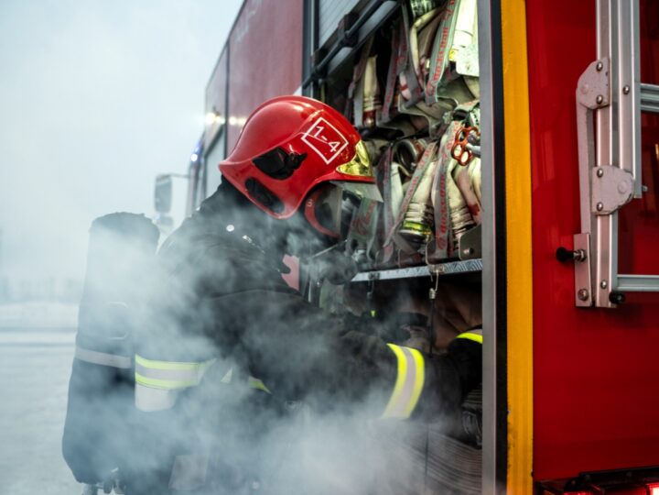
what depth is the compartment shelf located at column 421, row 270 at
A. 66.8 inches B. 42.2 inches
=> A
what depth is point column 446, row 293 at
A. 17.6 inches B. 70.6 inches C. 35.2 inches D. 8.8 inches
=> B
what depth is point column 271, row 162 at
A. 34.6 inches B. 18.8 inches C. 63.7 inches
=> C
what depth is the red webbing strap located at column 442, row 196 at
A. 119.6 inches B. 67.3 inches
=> B
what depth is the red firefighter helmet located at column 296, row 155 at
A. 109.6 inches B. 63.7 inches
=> B
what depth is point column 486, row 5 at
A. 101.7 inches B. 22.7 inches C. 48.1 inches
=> C
